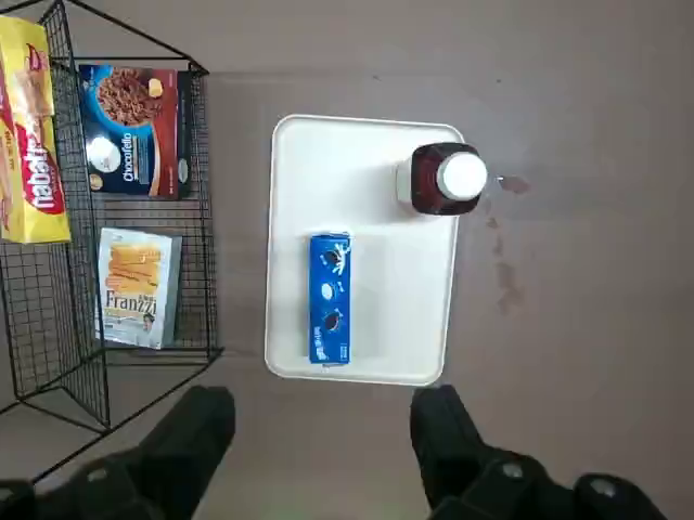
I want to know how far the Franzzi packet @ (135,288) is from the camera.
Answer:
about 56.7 cm
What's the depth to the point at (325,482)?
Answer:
about 66.0 cm
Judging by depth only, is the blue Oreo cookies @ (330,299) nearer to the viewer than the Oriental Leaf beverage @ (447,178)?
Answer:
no
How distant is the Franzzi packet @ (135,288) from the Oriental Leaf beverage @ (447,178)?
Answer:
about 44.5 cm
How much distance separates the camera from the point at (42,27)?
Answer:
about 37.5 cm
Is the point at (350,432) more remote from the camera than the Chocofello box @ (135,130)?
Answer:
yes
